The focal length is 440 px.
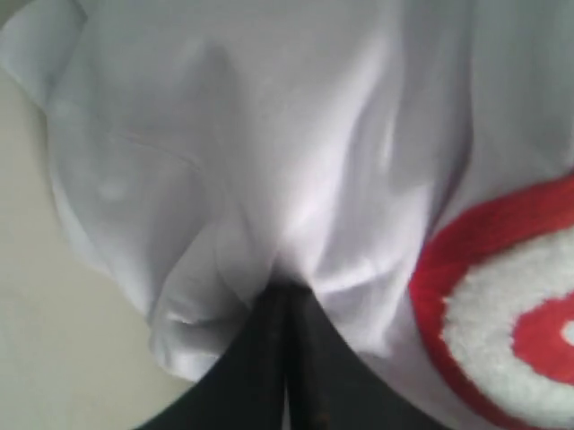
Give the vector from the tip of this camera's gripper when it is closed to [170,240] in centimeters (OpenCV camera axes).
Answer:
(-3.1, -2.0, 0.3)

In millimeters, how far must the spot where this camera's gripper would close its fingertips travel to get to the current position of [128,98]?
73

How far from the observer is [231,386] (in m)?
0.072

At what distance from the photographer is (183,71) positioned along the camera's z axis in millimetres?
117

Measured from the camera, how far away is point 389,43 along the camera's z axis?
0.105 m

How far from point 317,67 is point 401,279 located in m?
0.056

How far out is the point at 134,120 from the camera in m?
0.124

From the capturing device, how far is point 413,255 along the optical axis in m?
0.108

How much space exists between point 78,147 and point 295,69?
70 millimetres

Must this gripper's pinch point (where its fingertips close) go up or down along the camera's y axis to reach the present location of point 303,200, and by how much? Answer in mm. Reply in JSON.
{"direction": "up", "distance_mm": 31}

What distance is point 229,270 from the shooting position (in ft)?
0.373

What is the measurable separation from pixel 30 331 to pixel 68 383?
2.3cm

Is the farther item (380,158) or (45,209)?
(45,209)

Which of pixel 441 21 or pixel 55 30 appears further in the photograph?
pixel 55 30

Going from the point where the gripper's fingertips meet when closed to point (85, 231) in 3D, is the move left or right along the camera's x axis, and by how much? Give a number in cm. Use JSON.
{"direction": "left", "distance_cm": 6.0}

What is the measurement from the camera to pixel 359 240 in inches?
4.26

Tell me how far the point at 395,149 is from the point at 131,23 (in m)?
0.078

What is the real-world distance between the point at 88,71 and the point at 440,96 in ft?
0.320

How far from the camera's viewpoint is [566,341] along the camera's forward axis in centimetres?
10.2

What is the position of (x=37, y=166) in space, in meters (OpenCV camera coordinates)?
(-0.082, -0.011, 0.148)

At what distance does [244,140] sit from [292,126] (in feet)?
0.043

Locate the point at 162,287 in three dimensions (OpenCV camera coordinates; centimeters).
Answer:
(-3.4, 2.5, 12.3)

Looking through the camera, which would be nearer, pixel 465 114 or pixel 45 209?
pixel 465 114

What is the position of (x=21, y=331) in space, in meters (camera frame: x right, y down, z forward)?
(-0.091, 0.046, 0.154)

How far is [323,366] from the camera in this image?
3.10 inches
